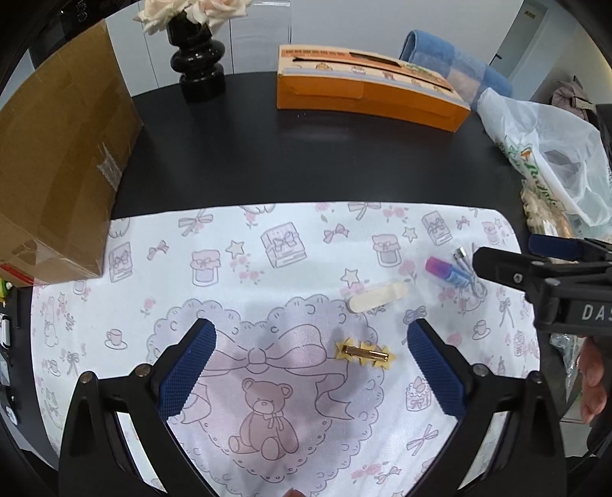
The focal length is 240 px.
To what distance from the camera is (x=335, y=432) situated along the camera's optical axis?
0.17m

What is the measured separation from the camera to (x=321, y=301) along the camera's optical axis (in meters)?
0.21

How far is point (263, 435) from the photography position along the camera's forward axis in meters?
0.16

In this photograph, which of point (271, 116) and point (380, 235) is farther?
point (271, 116)

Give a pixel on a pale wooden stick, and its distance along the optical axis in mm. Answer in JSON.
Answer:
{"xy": [377, 298], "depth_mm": 213}

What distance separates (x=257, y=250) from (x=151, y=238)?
4.90 inches

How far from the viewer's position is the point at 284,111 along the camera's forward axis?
12.10 inches

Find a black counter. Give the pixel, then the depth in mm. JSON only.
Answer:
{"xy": [306, 161], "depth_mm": 273}

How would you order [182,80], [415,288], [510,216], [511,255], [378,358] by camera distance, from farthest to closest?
1. [510,216]
2. [182,80]
3. [415,288]
4. [378,358]
5. [511,255]

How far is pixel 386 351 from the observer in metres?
0.20

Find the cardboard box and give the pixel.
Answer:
[57,161]

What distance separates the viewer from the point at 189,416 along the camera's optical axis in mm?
159

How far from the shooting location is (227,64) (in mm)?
377

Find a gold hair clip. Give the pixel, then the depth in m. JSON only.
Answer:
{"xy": [363, 354], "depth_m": 0.193}

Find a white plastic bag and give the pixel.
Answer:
(547, 153)

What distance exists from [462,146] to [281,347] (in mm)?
441

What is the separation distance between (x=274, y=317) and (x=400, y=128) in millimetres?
338

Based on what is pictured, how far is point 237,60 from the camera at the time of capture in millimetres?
359

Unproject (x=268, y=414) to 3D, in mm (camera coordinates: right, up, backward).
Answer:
(-39, -144, -172)

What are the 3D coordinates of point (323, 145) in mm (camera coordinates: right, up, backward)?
(15, 141, -287)

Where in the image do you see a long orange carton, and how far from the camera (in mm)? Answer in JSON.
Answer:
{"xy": [367, 92], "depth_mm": 284}

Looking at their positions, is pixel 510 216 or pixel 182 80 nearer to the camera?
pixel 182 80

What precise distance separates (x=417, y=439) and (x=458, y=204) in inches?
11.84
